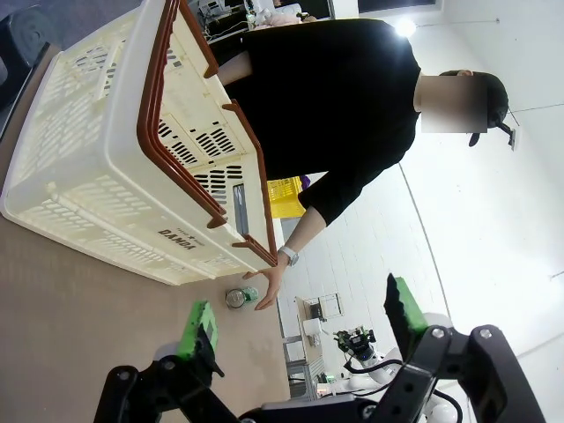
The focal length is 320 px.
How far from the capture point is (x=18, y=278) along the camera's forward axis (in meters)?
0.243

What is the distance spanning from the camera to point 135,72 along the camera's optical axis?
0.775ft

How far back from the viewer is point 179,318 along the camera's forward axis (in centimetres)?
55.2

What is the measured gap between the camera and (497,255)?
401.6 centimetres

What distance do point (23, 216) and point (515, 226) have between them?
5.434 m

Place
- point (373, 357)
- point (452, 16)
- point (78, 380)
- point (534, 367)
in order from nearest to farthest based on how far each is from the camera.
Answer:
1. point (78, 380)
2. point (373, 357)
3. point (534, 367)
4. point (452, 16)

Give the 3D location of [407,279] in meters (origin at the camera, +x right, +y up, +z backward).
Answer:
(1.820, -0.922, -4.351)

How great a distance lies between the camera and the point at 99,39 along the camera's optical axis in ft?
0.992

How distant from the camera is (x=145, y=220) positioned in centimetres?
30.4

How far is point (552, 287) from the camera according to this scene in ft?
11.436

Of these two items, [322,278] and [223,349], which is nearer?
[223,349]

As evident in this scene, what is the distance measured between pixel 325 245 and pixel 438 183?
2095 millimetres

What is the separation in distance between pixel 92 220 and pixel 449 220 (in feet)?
16.437

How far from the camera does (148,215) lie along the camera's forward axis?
0.966ft

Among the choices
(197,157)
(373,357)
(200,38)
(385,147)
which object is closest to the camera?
(200,38)

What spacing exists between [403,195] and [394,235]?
69.5 cm

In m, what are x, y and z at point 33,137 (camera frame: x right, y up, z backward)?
(-0.264, 0.084, -0.257)

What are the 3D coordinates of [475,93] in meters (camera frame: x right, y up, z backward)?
(0.575, 0.366, -0.782)

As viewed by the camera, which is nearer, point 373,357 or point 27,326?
point 27,326

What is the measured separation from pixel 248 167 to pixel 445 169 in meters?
5.020

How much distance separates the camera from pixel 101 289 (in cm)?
37.3

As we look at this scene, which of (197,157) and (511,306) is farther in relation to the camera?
(511,306)

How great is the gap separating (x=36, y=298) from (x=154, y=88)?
0.251 meters
